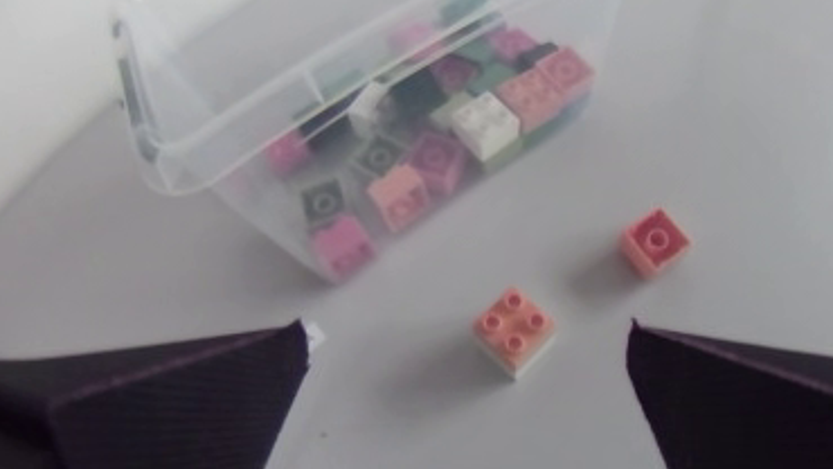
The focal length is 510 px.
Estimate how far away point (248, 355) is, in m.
0.08
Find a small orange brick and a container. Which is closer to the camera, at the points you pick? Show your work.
Small orange brick: at (514, 330), depth ≈ 25.4 cm
Container: at (363, 41), depth ≈ 17.7 cm
Depths: 17.7 < 25.4
Answer: container
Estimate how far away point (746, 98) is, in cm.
36.6
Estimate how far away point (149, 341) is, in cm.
31.1
